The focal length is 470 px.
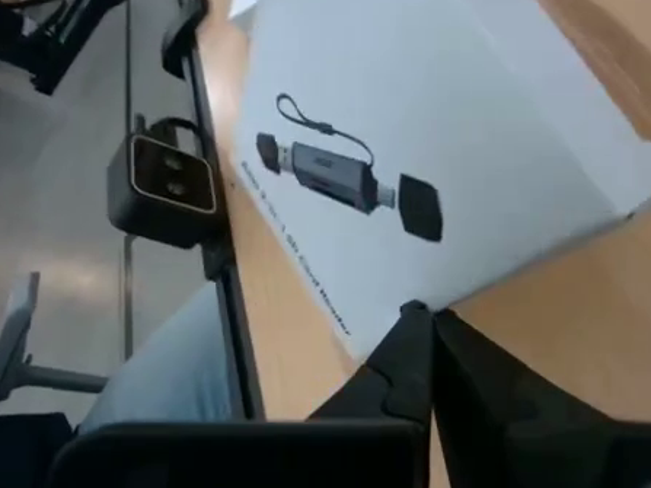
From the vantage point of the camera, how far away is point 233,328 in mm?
230

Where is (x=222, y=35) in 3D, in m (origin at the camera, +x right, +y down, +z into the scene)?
(-0.071, -0.144, 0.336)

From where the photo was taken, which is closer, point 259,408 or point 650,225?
point 650,225

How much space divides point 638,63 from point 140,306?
84.89 inches

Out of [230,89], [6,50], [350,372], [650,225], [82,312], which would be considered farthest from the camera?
[82,312]

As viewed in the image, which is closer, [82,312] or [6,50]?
[6,50]

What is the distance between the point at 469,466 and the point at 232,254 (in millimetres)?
191

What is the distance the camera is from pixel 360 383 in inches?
2.66

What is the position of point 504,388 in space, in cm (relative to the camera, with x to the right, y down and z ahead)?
(2.5, 2.0, 6.4)

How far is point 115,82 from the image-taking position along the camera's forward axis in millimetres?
3287

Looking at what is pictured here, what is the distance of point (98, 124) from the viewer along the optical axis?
126.76 inches

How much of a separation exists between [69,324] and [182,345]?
7.672 feet

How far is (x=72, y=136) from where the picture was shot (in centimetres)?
350.6

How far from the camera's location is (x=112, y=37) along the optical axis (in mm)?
3657

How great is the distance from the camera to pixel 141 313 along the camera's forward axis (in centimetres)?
204.8

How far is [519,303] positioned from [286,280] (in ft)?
0.351

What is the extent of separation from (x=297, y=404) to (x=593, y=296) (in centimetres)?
11.6

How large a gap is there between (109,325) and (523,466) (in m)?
2.432

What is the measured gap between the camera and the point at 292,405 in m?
0.187

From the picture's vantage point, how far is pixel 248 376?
0.211 m

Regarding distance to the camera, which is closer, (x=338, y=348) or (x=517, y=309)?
(x=517, y=309)

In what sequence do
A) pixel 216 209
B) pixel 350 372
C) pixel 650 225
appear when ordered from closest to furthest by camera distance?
pixel 650 225
pixel 350 372
pixel 216 209

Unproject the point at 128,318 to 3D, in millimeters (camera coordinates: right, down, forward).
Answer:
(-832, 318, 2120)
